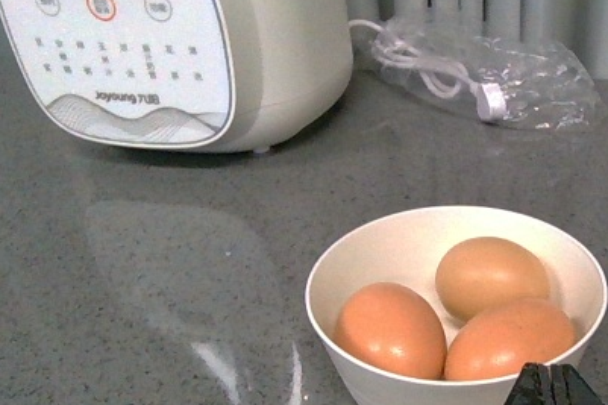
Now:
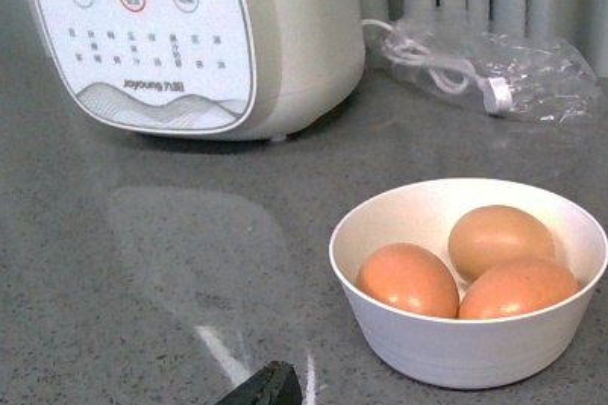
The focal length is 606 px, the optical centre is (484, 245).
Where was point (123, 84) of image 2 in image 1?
[95, 96]
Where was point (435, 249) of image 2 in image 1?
[421, 287]
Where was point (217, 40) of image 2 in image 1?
[193, 50]
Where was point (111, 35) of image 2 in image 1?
[80, 45]
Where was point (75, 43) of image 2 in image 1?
[42, 52]
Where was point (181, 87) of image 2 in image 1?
[156, 99]
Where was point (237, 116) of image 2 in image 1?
[216, 129]
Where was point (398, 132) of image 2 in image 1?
[387, 142]
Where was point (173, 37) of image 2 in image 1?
[146, 47]
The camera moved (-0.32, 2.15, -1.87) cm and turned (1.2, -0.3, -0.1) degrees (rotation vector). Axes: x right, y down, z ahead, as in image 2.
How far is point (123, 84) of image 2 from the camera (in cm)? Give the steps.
In image 1: (95, 96)
Lens distortion: small
Corrected for the turn = (95, 96) rotated by (-1.2, 0.3, 0.1) degrees = (102, 109)
Shift in y = 109 − 84 = 25 px
Pixels from centre = 109 − 245 = -136 px
Depth = (focal length × move down − pixels from centre × move ahead) / shift = (606 × 2.15 − (-136) × (-1.87)) / 25 = (1302.9 − 254.32) / 25 = 1048.58 / 25 = 41.9 cm
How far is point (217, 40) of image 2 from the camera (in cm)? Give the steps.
In image 1: (193, 50)
Lens distortion: small
Corrected for the turn = (193, 50) rotated by (-1.2, 0.3, 0.1) degrees = (199, 64)
Shift in y = 64 − 40 = 24 px
Pixels from centre = 64 − 245 = -181 px
Depth = (focal length × move down − pixels from centre × move ahead) / shift = (606 × 2.15 − (-181) × (-1.87)) / 24 = (1302.9 − 338.47) / 24 = 964.43 / 24 = 40.2 cm
